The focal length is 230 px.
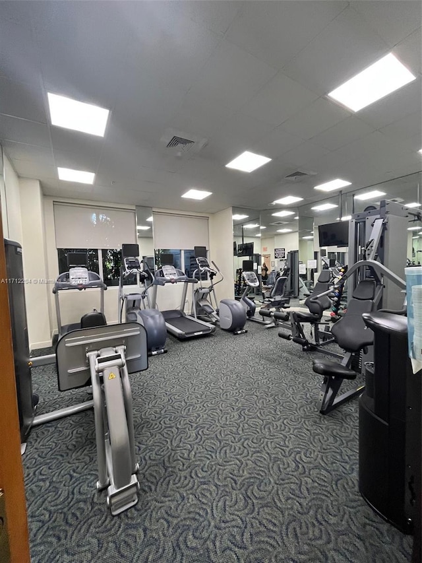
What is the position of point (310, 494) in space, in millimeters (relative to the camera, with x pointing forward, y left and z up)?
(1492, -636, -1352)

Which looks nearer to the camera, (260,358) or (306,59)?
(306,59)

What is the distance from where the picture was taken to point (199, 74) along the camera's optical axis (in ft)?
7.52

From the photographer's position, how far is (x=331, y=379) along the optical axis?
86.1 inches

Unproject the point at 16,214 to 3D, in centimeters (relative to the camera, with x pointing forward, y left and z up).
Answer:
(414, 344, 118)

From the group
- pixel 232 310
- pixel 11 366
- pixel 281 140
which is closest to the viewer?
pixel 11 366

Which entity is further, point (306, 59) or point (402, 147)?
point (402, 147)

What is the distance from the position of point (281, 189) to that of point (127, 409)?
578 cm

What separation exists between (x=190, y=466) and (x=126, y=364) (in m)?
0.89

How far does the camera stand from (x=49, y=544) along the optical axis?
126 cm

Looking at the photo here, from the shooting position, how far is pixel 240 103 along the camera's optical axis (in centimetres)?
270

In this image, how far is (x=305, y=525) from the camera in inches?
51.8

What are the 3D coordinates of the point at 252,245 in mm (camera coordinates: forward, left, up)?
(8148, -1456, 1239)

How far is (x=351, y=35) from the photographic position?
77.8 inches

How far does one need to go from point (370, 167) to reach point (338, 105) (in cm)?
241

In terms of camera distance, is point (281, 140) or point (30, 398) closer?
point (30, 398)

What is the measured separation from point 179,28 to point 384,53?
1885 millimetres

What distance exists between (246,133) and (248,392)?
3420 millimetres

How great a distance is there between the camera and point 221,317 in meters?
5.25

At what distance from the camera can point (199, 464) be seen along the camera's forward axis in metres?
1.74

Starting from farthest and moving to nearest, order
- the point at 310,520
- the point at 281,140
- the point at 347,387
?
the point at 281,140, the point at 347,387, the point at 310,520

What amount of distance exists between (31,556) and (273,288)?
18.3 feet

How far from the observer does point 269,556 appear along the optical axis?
118 cm
